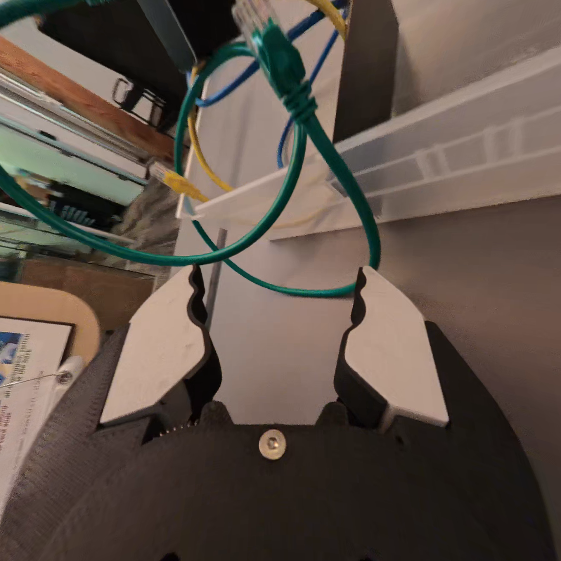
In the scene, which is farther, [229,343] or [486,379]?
[229,343]

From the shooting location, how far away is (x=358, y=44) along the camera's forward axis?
152mm

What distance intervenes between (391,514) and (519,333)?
0.135 m

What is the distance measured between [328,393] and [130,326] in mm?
156

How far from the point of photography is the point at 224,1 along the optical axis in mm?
131

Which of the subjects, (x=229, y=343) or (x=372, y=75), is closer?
(x=372, y=75)

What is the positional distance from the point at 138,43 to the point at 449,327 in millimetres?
862

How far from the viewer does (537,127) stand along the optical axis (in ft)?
0.260

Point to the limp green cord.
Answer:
(339, 170)

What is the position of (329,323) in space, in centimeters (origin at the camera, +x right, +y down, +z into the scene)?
(4.2, 3.6, 20.0)

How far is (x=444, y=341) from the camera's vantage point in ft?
0.257

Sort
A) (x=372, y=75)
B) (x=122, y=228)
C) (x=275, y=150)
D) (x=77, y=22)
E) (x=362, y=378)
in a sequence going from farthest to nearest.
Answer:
(x=122, y=228) → (x=77, y=22) → (x=275, y=150) → (x=372, y=75) → (x=362, y=378)

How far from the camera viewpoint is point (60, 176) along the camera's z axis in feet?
11.426

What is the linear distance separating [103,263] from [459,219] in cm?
576.2

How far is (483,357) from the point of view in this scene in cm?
13.1

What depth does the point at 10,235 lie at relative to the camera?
4632 millimetres

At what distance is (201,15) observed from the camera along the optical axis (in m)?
0.127

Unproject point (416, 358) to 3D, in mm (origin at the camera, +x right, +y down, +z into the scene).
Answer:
(42, 24, 72)
